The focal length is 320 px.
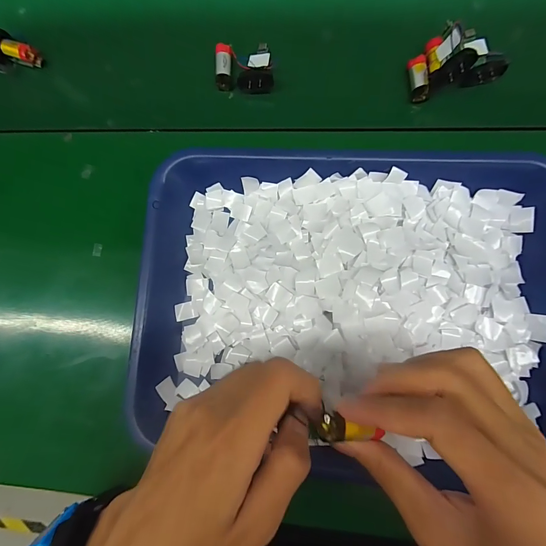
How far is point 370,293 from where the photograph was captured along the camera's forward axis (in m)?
0.247

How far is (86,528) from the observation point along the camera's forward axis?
184mm

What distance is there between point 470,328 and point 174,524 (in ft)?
0.771

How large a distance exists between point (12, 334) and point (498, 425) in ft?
1.262

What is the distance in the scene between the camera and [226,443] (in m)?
0.149

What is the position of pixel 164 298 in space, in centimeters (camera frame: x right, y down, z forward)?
(-9.3, 2.2, 27.8)

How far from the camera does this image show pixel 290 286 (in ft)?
0.881

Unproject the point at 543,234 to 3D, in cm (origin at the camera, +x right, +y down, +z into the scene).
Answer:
(21.1, -3.0, 25.2)

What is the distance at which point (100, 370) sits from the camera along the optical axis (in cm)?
30.1

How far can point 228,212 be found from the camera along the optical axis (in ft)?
0.983

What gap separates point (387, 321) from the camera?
9.64 inches

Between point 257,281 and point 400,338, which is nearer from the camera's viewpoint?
point 400,338

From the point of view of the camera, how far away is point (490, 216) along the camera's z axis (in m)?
0.266

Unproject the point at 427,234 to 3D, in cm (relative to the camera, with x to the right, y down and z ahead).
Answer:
(12.4, -3.1, 26.0)

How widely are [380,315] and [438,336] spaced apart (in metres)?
0.047

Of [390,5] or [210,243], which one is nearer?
[210,243]

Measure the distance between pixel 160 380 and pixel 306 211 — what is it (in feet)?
0.617

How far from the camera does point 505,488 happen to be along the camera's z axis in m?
0.122

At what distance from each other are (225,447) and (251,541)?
0.150 ft

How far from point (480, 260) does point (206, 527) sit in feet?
0.847
